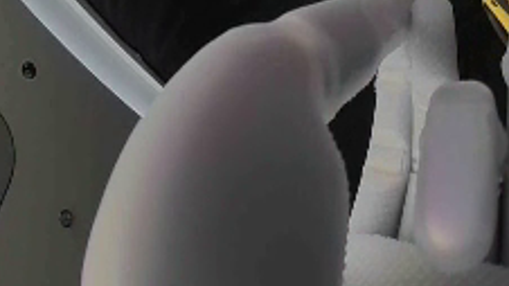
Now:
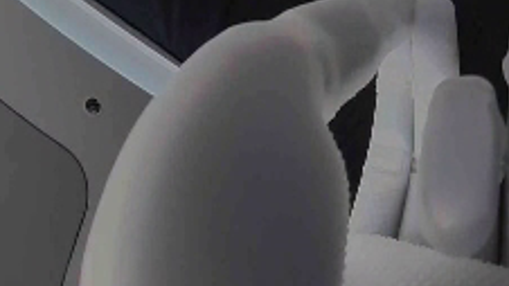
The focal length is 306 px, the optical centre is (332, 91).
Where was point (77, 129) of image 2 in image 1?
[10, 92]
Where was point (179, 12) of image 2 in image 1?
out of view
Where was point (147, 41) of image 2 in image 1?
[93, 13]
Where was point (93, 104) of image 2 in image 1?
[29, 68]
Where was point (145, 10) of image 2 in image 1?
out of view
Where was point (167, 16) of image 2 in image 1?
out of view
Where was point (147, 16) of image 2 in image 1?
out of view
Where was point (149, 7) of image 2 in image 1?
out of view
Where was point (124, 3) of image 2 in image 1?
out of view
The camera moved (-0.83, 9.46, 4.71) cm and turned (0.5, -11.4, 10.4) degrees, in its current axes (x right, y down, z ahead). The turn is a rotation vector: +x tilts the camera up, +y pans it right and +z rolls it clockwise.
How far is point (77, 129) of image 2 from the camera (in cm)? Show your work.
Match in image 1: (10, 92)
Lens distortion: too large to triangulate
Depth by eye ≈ 94.3 cm
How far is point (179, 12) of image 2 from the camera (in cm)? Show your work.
Match in image 1: out of view, so can't triangulate
Depth by eye ≈ 123.7 cm
